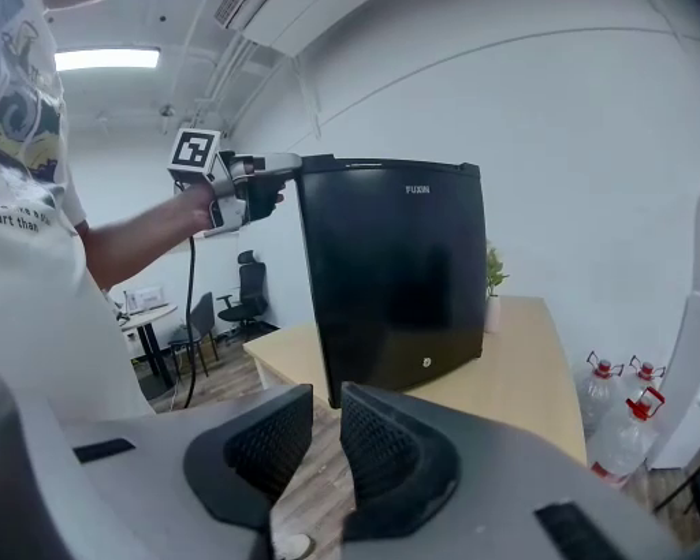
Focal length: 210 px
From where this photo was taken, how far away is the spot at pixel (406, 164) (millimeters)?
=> 342
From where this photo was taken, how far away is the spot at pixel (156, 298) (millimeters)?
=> 1473
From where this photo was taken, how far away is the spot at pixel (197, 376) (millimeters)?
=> 1602
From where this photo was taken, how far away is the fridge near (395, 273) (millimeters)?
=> 362
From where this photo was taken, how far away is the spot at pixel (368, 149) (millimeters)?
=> 1293
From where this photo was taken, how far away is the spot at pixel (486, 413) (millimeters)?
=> 325
